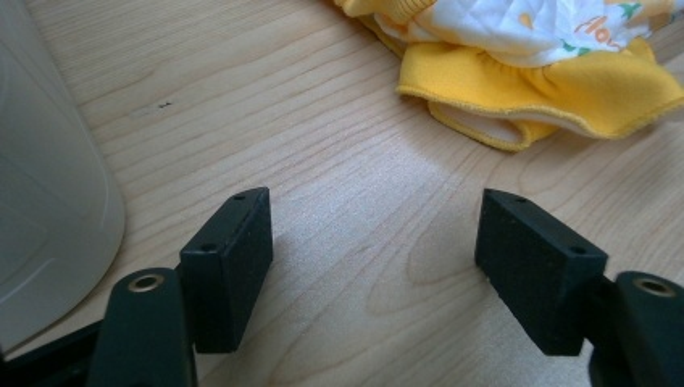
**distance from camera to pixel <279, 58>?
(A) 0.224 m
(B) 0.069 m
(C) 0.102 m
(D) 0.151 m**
(D) 0.151 m

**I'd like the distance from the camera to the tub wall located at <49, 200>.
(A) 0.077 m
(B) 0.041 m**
(A) 0.077 m

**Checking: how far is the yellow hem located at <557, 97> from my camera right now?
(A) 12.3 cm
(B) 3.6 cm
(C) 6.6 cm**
(A) 12.3 cm

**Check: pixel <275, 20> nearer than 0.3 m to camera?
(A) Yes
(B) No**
(A) Yes

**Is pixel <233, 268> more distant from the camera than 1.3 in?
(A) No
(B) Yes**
(B) Yes

